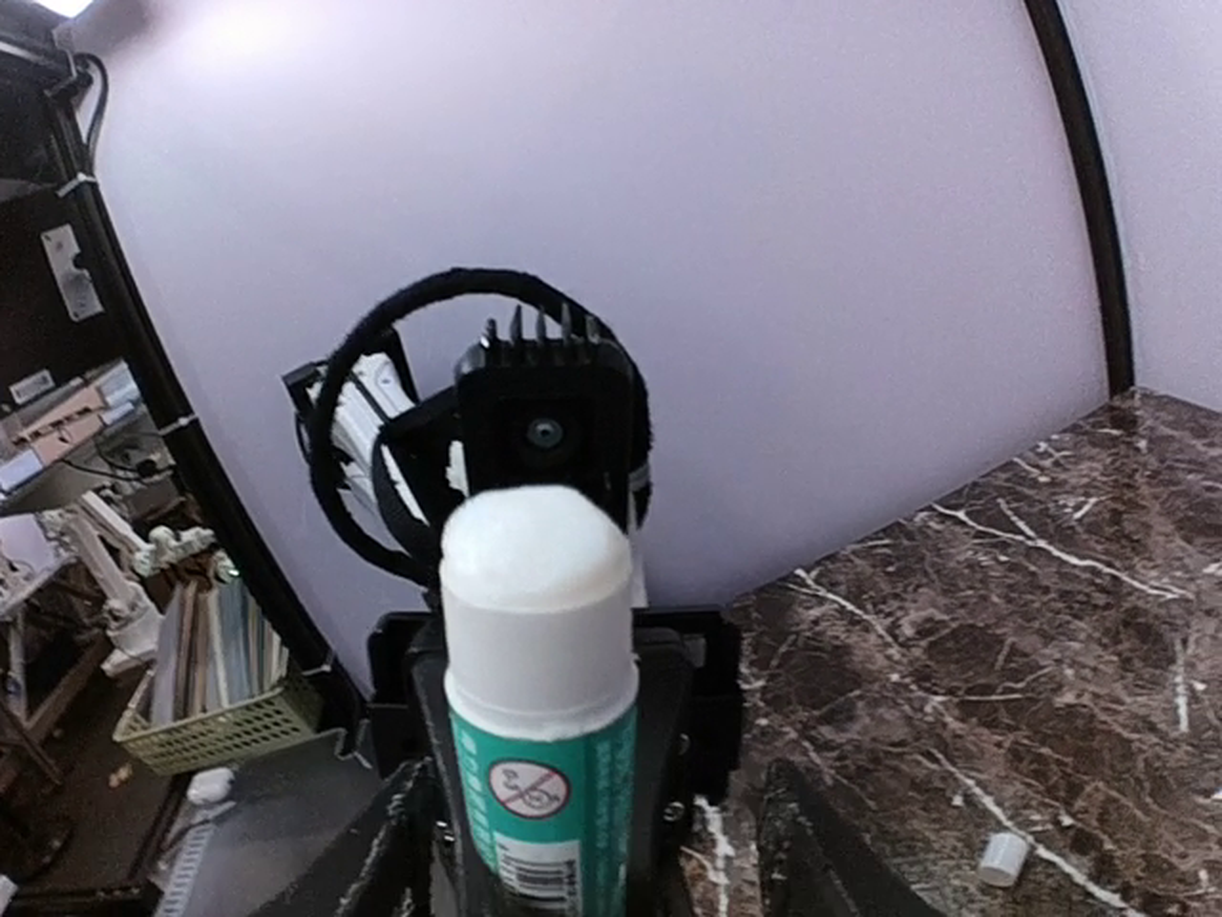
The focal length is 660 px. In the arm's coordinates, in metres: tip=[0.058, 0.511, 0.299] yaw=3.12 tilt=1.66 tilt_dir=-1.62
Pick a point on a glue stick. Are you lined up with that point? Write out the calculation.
Glue stick: pixel (547, 765)
Spot straight below the gripper: (640, 868)
Offset right in the picture ≈ 0.004 m
Offset up in the picture ≈ -0.020 m (as if seen from straight overhead; perspective puts the point's pixel above the landing spot)
Picture right, in the arm's axes = (cos(yaw), sin(yaw)) = (cos(3.12), sin(3.12)) = (-1.000, 0.022)
Picture up, in the arm's axes = (-sin(yaw), cos(yaw)) = (-0.022, -1.000)
Move = offset right * picture right + offset up * picture up = 0.004 * (-1.000, 0.022) + (-0.020) * (-0.022, -1.000) = (-0.004, 0.020) m
Goal = tip + move = (0.058, 0.511) + (-0.004, 0.020) = (0.054, 0.531) m
Length of the move = sqrt((-0.004)^2 + 0.020^2) = 0.02040 m
Lined up (within 0.02 m)? 0.02040 >= 0.02, so no
